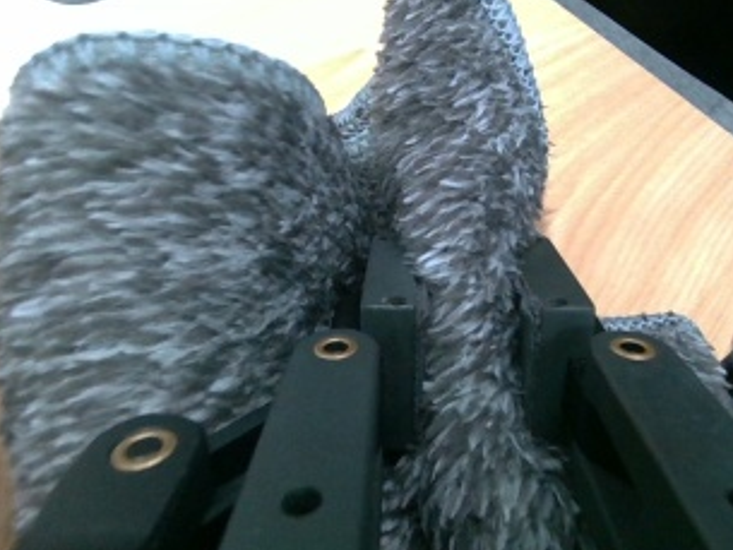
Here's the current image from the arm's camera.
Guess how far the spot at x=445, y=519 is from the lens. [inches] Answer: around 3.1 in
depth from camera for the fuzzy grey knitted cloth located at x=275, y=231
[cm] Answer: around 9.8 cm
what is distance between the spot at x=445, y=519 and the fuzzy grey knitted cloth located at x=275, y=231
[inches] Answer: around 2.3 in
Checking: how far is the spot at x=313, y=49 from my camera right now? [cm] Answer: around 30.9 cm
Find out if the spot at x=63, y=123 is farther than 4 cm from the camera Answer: yes
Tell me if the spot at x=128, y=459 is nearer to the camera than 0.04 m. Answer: no
